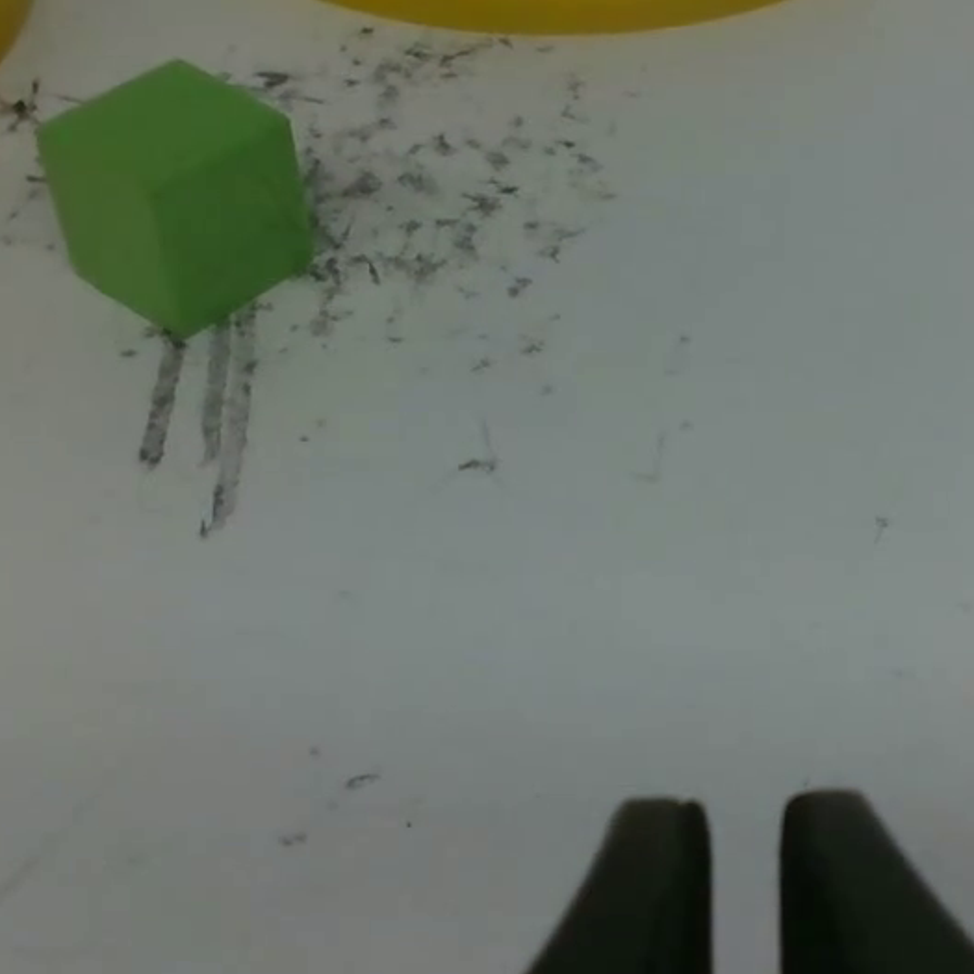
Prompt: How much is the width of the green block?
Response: 2.0 inches

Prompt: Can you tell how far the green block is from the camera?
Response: 12.3 inches

